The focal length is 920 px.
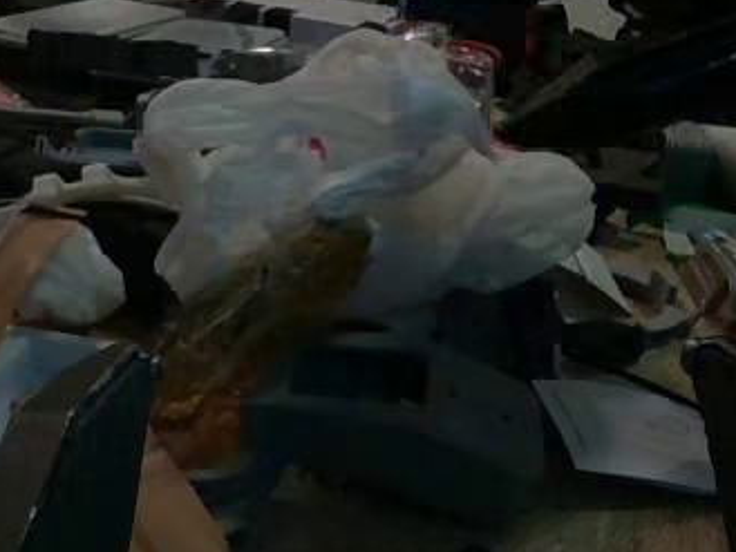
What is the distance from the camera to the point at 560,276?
425 millimetres

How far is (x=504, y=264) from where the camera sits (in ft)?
1.12

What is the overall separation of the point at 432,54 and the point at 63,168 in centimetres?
20.5

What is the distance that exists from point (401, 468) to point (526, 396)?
56 mm

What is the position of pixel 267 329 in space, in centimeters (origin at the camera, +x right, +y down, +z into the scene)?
(-3.4, 1.8, 30.7)

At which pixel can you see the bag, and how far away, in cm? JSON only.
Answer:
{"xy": [347, 166], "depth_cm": 30.0}

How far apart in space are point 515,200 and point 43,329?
0.617 feet

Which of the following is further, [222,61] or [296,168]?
[222,61]

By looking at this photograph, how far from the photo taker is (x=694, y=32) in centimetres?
26.5

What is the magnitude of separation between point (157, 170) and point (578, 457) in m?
0.18

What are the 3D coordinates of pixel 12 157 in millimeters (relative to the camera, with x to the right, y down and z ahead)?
(-170, -57, 430)

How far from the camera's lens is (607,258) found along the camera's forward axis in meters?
0.50

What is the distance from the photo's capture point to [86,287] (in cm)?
36.1

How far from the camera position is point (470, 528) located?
30.3 cm

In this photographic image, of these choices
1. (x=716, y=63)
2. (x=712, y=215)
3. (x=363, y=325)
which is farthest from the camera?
(x=712, y=215)

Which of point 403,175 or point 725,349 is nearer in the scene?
point 725,349

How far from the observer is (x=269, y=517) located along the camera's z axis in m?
0.30

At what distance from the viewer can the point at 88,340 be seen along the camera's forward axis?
0.35 meters
